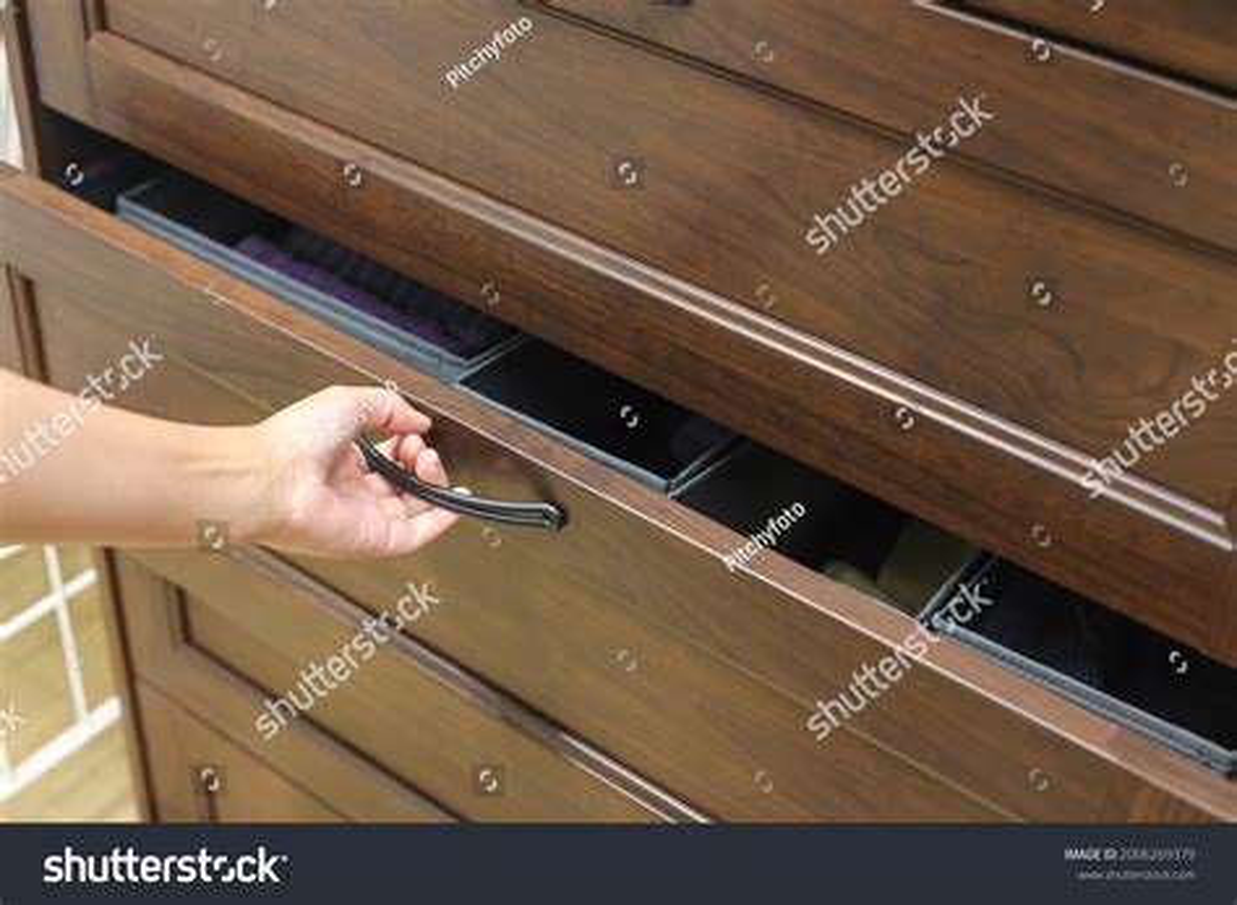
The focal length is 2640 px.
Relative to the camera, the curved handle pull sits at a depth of 1.41 m.
